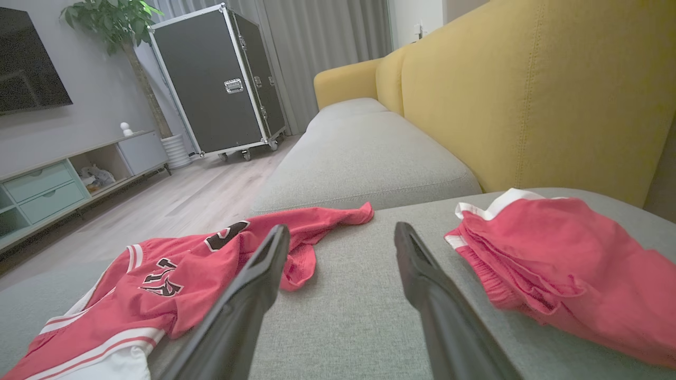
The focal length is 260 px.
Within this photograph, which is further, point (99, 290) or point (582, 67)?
point (582, 67)

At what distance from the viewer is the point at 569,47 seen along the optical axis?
391 millimetres

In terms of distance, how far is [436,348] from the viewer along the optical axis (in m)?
0.069

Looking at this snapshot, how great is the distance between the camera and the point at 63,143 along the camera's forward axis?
206.2 cm

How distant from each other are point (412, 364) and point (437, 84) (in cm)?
87.4

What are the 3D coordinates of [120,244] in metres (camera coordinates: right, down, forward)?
(-1.230, 0.190, 1.445)

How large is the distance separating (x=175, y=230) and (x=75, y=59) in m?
2.232

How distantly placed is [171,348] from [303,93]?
356.9 cm

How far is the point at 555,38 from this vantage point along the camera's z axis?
1.293 ft

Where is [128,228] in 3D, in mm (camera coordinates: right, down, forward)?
(-1334, 112, 1627)

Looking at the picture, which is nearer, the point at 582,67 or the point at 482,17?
the point at 582,67

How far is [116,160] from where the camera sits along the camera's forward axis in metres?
2.245

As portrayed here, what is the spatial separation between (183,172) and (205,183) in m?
0.769

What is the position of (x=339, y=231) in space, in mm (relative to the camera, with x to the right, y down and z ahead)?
(2, 28, 364)

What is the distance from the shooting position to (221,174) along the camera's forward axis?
2378 millimetres

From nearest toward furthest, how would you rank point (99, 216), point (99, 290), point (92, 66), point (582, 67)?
1. point (99, 290)
2. point (582, 67)
3. point (99, 216)
4. point (92, 66)

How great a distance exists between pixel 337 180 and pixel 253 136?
7.125 ft

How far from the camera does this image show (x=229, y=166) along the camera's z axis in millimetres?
2594

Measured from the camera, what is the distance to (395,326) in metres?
0.208

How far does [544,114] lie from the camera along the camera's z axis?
17.40 inches

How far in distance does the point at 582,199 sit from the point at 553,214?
0.692 feet

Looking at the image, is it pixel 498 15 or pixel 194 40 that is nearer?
pixel 498 15

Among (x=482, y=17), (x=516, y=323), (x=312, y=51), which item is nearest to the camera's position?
(x=516, y=323)
